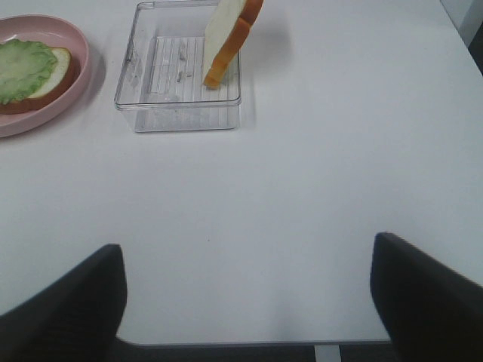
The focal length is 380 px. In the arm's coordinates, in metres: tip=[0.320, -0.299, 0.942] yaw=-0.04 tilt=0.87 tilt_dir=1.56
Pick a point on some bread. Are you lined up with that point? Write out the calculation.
Bread: pixel (61, 79)
Where the gripper would land if lowered straight down: (243, 333)
Gap right in the image ≈ -0.213 m
Gap up in the image ≈ 0.280 m
Image right, in the arm's axes = (cos(yaw), sin(yaw)) = (cos(-0.04), sin(-0.04)) = (0.999, -0.040)
Image up, in the arm's axes = (-sin(yaw), cos(yaw)) = (0.040, 0.999)
Move = gap right · image right + gap up · image up = -0.213 · (0.999, -0.040) + 0.280 · (0.040, 0.999) = (-0.202, 0.288) m
Target = tip + move = (0.320, -0.299) + (-0.202, 0.288) = (0.118, -0.011) m
Distance to move = √((-0.202)² + 0.288²) = 0.352 m
Lined up (within 0.02 m)? 0.352 ≥ 0.02, so no
